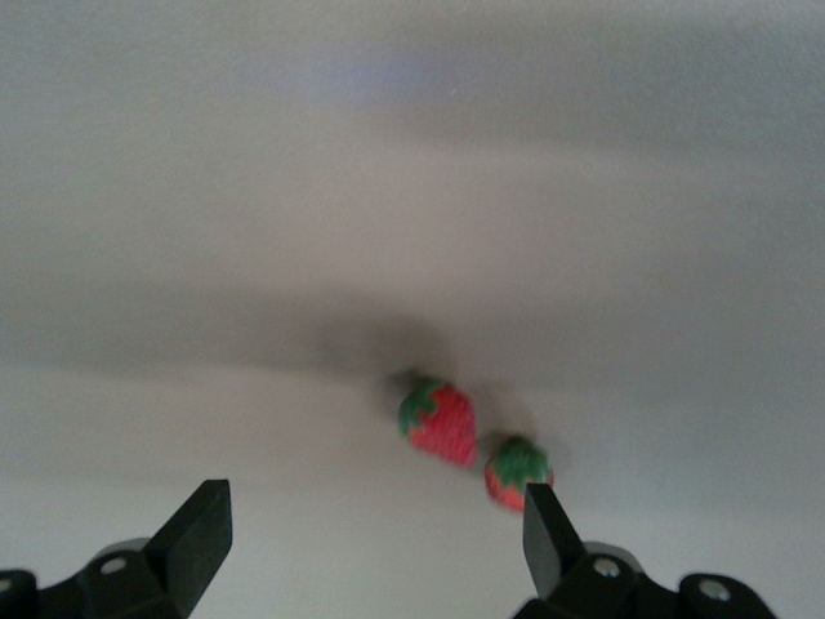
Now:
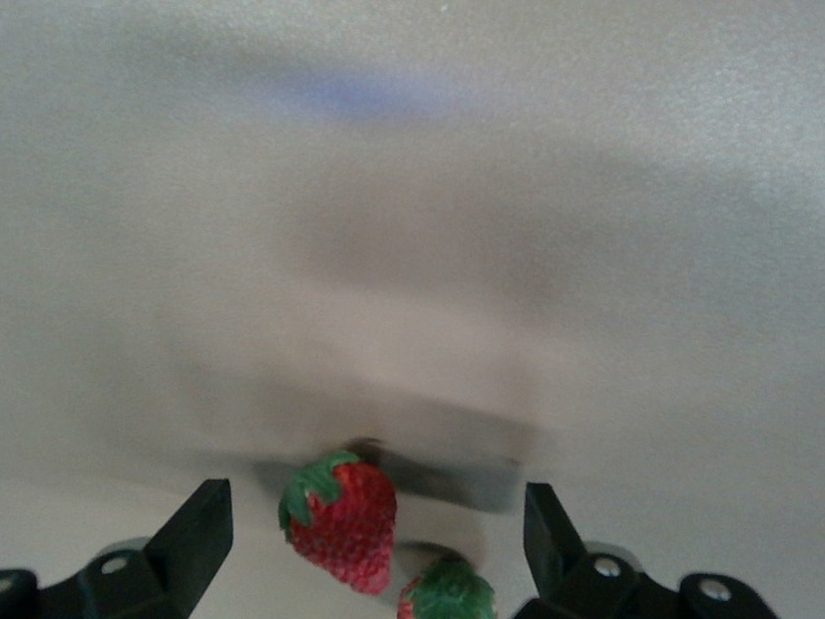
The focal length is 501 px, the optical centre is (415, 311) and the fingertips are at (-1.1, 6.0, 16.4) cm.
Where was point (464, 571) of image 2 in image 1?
[526, 444]
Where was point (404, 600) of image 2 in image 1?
[488, 469]
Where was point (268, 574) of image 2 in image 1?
[395, 467]
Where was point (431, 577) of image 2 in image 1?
[503, 451]
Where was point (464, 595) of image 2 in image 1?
[527, 459]
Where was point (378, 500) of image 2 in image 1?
[464, 408]
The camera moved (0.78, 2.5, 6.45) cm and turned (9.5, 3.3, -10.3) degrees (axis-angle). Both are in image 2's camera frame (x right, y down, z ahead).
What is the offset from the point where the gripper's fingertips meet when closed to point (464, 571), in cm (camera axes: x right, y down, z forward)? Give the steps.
In image 1: (526, 444)
Lens distortion: small, but there's too little parallax to triangulate reliably
Depth by eye ~ 15.8 cm
Right of the camera = (x - centre x) * depth / focal length = (464 - 415) * 15.8 / 501 = 1.5 cm
Down from the camera = (y - centre y) * depth / focal length = (571 - 311) * 15.8 / 501 = 8.2 cm
From the fingertips = (right, down, depth) - fingertips = (1.5, 8.2, 15.8) - (-1.1, 6.0, 16.4) = (2.6, 2.2, -0.6) cm
Between the fingers? no
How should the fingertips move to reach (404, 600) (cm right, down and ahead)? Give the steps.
In image 1: (488, 469)
Lens distortion: small, but there's too little parallax to triangulate reliably
Depth by eye ~ 15.5 cm
Right of the camera = (x - centre x) * depth / focal length = (404 - 415) * 15.5 / 501 = -0.3 cm
Down from the camera = (y - centre y) * depth / focal length = (600 - 311) * 15.5 / 501 = 8.9 cm
From the fingertips = (right, down, depth) - fingertips = (-0.3, 8.9, 15.5) - (-1.1, 6.0, 16.4) = (0.8, 2.9, -0.9) cm
Between the fingers? no
